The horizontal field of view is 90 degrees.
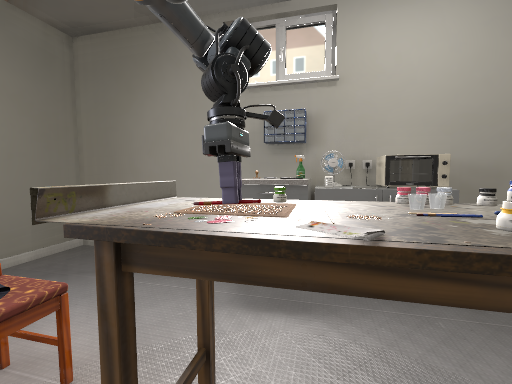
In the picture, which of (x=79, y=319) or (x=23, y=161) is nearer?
(x=79, y=319)

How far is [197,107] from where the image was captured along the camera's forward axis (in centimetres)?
279.4

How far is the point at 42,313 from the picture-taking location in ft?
3.311

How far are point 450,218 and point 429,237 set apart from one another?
0.228 m

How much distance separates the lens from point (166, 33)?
282.1 cm

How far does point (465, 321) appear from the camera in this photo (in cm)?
157.6

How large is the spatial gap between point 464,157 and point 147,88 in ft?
10.741

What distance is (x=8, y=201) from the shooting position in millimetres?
2517

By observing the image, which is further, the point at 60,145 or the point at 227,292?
the point at 60,145

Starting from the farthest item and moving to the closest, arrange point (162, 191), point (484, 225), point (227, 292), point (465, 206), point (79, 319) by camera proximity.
point (227, 292)
point (79, 319)
point (162, 191)
point (465, 206)
point (484, 225)

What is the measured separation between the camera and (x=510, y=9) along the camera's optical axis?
6.773 feet

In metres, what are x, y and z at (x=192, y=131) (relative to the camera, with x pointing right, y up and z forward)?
(-0.707, 0.674, 2.829)

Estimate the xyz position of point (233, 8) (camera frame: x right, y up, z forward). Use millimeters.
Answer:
(-230, 1873, 2594)

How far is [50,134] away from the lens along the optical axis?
9.510 feet

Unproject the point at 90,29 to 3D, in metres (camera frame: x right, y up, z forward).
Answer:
(-1.929, 1.894, 2.962)

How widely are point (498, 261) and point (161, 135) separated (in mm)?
3048

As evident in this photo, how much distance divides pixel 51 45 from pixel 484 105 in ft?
14.534

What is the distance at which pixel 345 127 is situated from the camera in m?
2.436

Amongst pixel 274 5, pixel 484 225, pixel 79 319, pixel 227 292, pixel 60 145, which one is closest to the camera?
pixel 484 225

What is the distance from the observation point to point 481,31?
212.2 cm

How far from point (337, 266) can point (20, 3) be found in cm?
378.1

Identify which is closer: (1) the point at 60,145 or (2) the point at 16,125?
(2) the point at 16,125

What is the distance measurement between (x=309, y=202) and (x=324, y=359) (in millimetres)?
894
